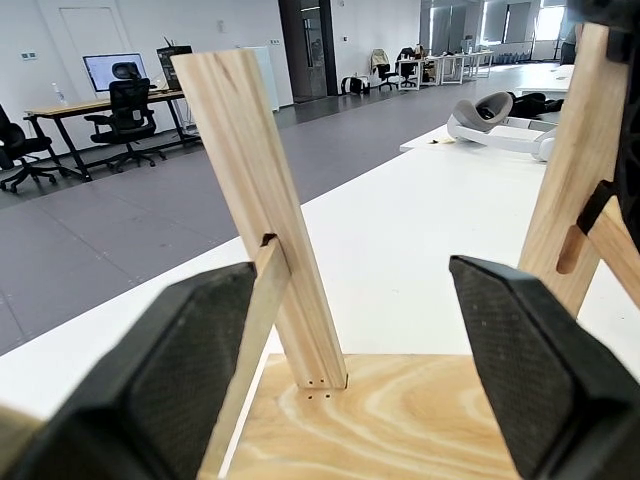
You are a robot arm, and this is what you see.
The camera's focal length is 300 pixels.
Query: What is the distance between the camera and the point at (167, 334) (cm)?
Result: 5.7 cm.
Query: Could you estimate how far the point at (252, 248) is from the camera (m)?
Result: 0.185 m.
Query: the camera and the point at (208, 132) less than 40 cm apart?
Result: Yes.
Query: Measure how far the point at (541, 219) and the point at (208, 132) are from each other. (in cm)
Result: 18.8 cm.
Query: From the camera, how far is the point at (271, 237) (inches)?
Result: 7.0 in.
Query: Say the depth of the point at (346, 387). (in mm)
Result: 241 mm.
